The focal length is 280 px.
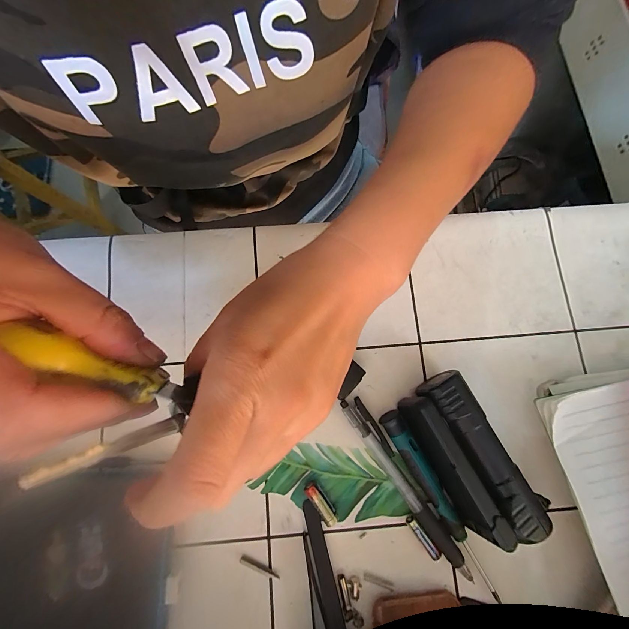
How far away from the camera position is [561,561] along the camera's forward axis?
18.2 centimetres

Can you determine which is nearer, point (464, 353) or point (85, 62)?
point (85, 62)

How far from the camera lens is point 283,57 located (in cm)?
15.5

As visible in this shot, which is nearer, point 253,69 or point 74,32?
point 74,32

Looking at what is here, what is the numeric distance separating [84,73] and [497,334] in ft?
0.96

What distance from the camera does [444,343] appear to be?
0.702ft

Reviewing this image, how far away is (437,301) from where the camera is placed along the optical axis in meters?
0.22

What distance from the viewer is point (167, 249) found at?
22.1 cm

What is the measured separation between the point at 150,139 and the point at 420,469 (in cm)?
26.6

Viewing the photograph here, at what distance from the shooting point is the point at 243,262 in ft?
0.73

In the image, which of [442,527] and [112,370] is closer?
[112,370]

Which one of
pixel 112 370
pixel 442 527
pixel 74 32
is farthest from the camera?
pixel 442 527

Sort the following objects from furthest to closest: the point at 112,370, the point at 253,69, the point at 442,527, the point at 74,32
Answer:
the point at 442,527 → the point at 253,69 → the point at 74,32 → the point at 112,370

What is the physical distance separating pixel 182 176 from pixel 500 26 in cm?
21.8

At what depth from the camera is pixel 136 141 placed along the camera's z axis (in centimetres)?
16.6

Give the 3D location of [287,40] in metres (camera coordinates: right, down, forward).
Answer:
(-0.014, -0.146, 0.149)

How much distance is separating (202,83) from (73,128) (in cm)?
7.7

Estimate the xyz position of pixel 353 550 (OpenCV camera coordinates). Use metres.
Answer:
(0.026, 0.157, 0.186)

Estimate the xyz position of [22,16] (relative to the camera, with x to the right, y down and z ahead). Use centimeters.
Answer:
(-11.8, -12.0, 11.3)

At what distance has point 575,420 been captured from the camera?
0.18 m

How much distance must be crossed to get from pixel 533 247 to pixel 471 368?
0.373 feet

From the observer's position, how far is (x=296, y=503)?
0.19 metres

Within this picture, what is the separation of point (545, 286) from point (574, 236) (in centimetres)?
5.1
